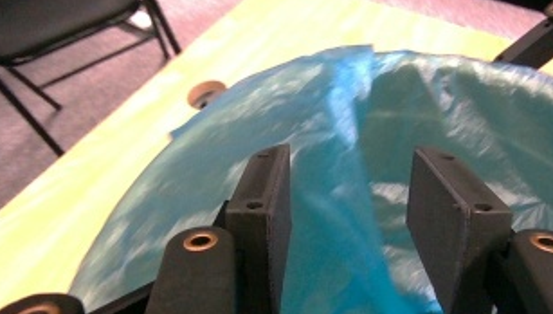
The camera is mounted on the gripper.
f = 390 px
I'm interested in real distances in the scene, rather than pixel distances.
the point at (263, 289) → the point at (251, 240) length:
1.1 centimeters
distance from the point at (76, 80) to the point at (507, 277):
171.1 centimeters
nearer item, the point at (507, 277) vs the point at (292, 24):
the point at (507, 277)
